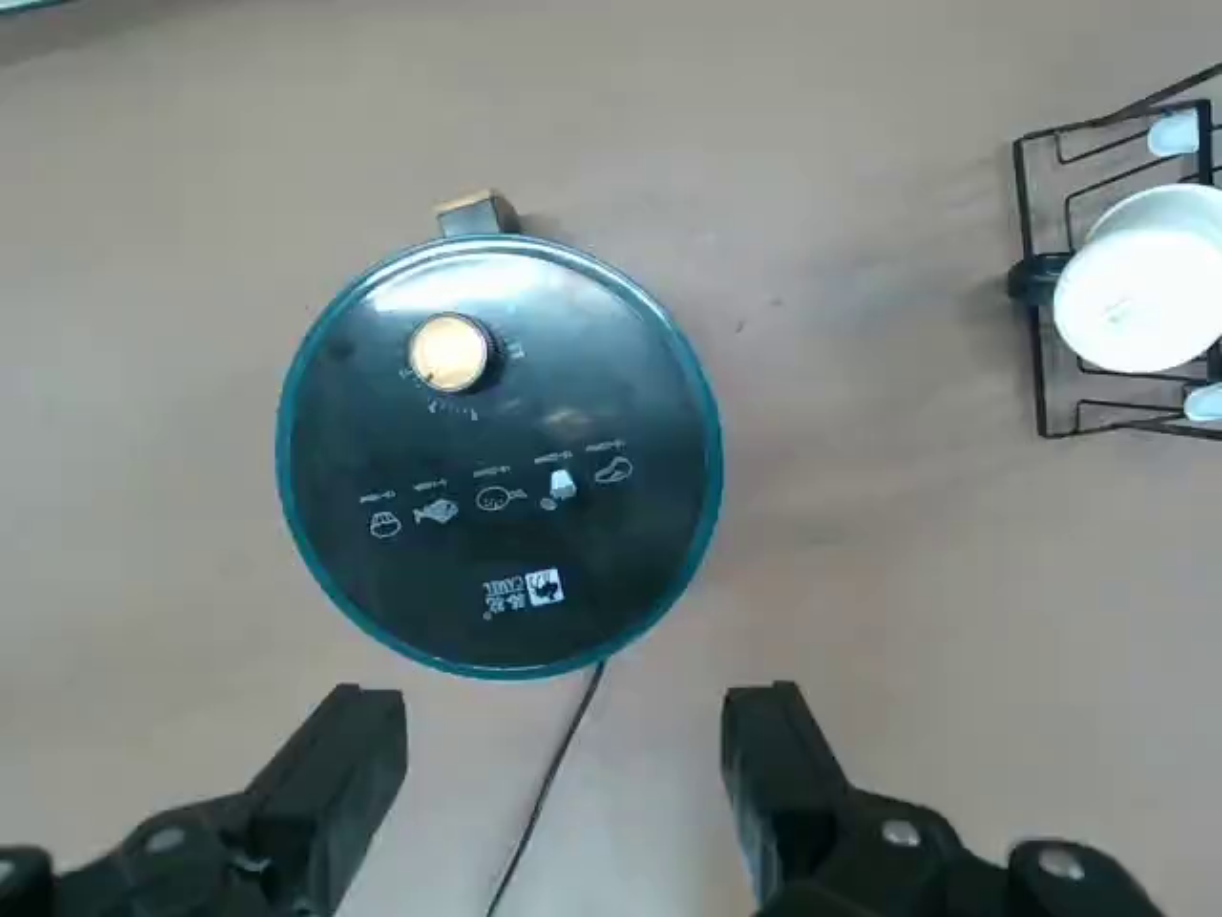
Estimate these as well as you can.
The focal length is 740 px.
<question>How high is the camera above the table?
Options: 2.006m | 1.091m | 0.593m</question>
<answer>0.593m</answer>
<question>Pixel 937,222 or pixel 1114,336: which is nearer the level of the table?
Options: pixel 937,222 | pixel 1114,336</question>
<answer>pixel 937,222</answer>
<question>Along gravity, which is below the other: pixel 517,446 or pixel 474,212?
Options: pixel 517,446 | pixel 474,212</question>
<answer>pixel 474,212</answer>
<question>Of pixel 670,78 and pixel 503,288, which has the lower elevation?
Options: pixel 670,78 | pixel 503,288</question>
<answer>pixel 670,78</answer>
